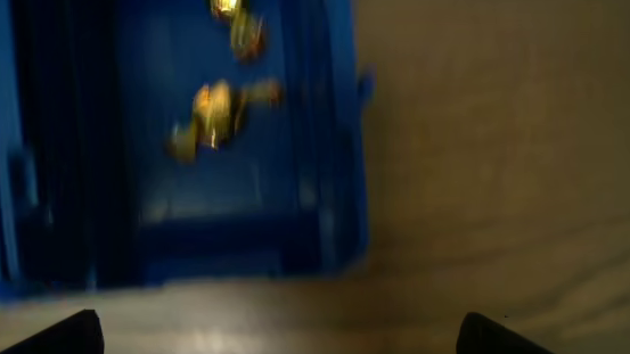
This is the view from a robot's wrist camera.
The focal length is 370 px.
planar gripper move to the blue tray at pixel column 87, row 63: left: 8 cm / up: 5 cm
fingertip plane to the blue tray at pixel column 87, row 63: 8 cm
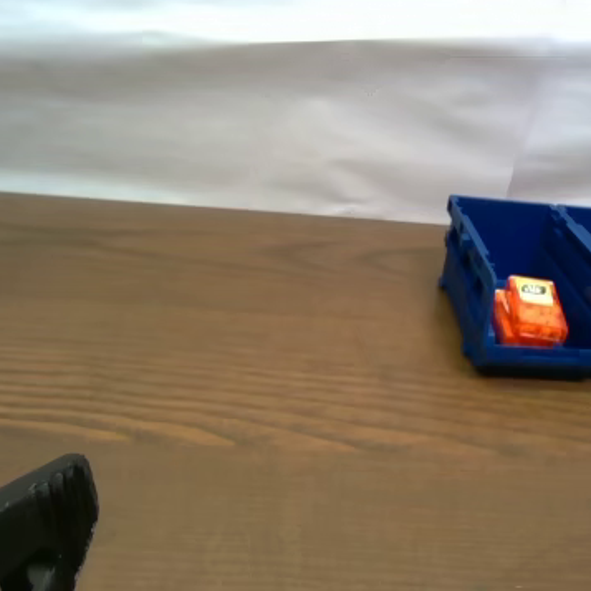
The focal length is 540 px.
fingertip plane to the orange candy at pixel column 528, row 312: 28 cm
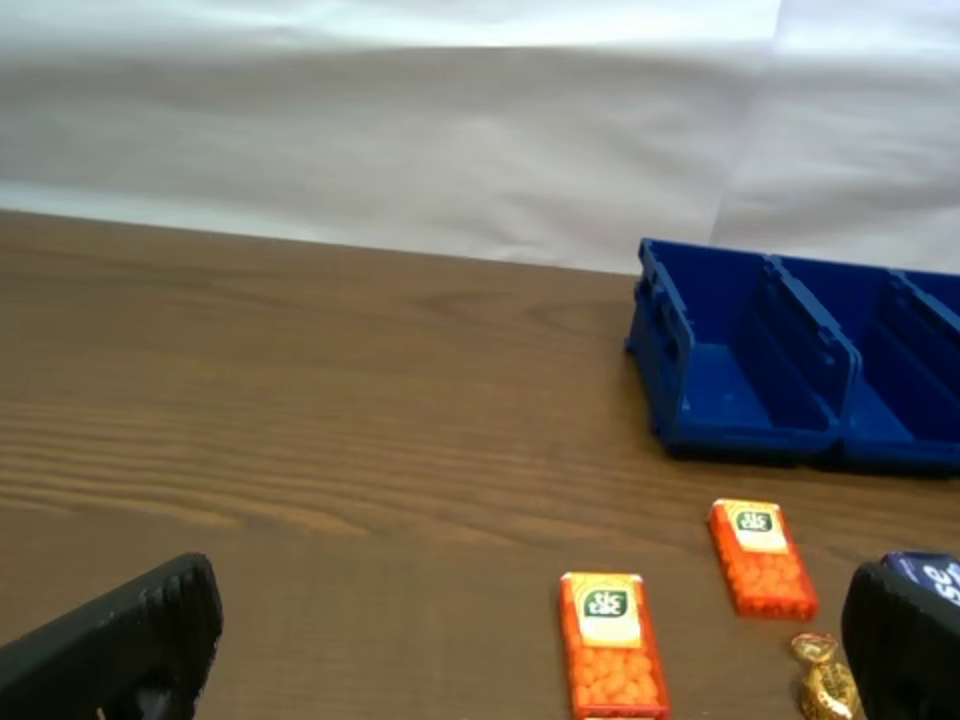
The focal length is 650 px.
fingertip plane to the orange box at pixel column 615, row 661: 11 cm
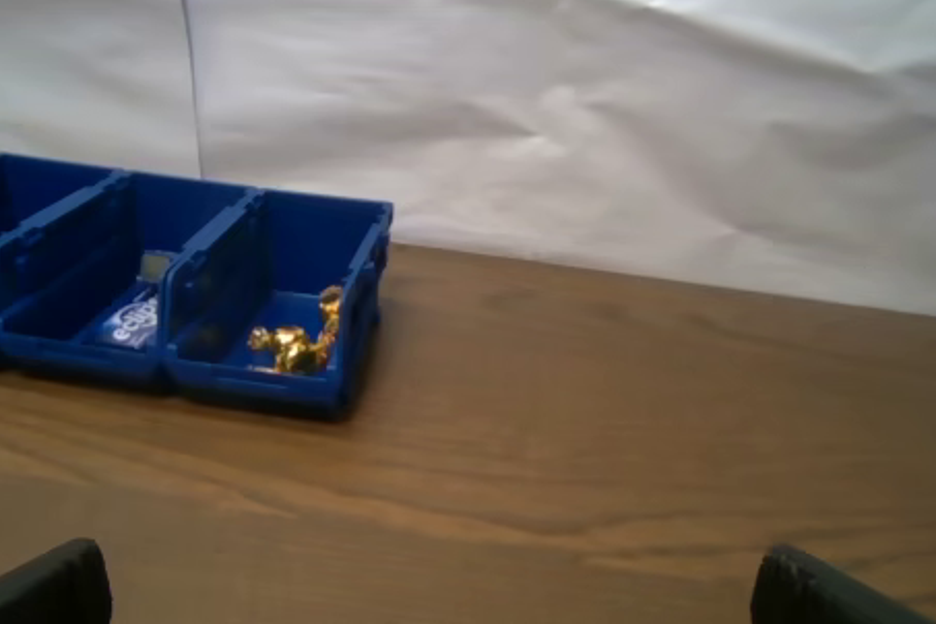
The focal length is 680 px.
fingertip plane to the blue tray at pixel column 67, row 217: 32 cm
